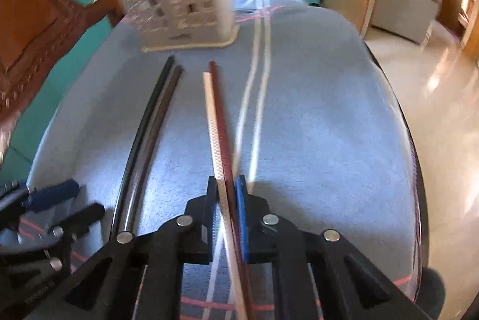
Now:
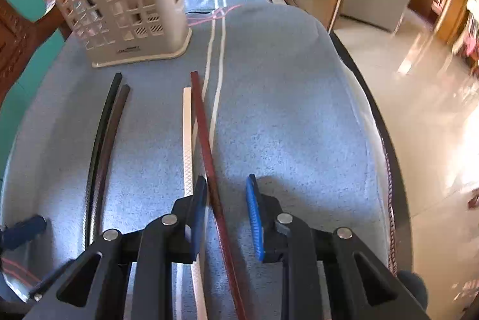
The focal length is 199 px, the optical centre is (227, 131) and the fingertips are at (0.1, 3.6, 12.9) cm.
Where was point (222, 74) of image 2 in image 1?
[267, 63]
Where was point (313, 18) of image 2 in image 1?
[348, 22]
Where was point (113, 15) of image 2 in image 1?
[170, 3]
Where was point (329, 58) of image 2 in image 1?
[360, 56]
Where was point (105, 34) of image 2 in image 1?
[159, 20]
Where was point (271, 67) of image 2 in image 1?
[311, 59]
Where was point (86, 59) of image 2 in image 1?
[137, 42]
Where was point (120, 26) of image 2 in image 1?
[174, 14]
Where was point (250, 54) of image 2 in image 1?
[292, 47]
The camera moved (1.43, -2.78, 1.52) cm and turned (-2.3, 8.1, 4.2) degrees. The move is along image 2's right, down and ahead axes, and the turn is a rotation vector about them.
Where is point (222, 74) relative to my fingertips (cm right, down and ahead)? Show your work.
Match in image 1: (267, 63)
Lens distortion: too large to triangulate
Depth by eye ~ 17.9 cm
Right of the camera ~ -0.5 cm
Down from the camera ~ -5.3 cm
From the fingertips = (right, down, depth) - fingertips = (-0.5, -5.3, 17.9) - (0.1, 3.6, 12.9) = (-0.6, -8.9, 5.0) cm
Between the fingers? no
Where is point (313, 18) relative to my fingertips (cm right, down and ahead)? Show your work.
Match in image 1: (348, 22)
Lens distortion: too large to triangulate
Depth by eye ~ 19.4 cm
Right of the camera ~ 10.3 cm
Down from the camera ~ -13.6 cm
From the fingertips = (right, down, depth) - fingertips = (10.3, -13.6, 19.4) - (0.1, 3.6, 12.9) = (10.2, -17.2, 6.5) cm
Between the fingers? no
